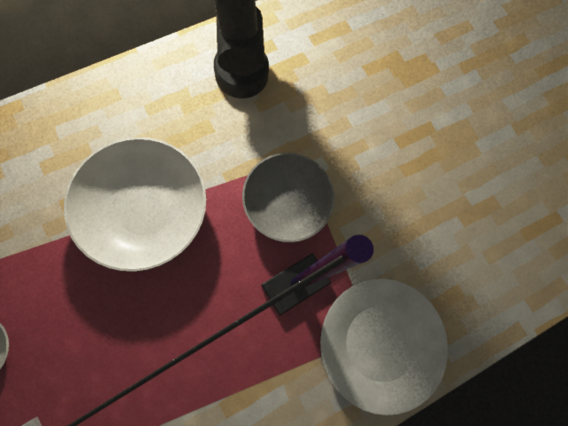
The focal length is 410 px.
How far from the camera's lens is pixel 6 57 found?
0.74 m

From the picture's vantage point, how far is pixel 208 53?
0.68 meters

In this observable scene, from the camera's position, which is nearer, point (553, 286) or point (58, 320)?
point (58, 320)

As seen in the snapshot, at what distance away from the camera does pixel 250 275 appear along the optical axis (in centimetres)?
60.0

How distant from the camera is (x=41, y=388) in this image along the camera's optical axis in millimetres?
544

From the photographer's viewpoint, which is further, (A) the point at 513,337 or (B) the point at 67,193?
(A) the point at 513,337

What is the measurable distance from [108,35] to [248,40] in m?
0.41

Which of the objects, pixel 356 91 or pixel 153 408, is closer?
pixel 153 408

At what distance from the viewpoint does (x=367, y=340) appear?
23.16 inches

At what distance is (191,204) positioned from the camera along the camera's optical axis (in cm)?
60.0

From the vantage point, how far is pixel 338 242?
623mm

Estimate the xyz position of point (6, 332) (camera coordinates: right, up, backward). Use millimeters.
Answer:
(-380, -163, -556)

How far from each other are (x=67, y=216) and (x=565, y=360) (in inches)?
39.92

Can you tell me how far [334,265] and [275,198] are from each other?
0.37 meters

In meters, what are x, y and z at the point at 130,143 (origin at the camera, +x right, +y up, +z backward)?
(-0.222, 0.100, -0.585)

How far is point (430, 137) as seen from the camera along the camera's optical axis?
0.68 metres

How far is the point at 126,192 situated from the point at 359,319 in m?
0.40
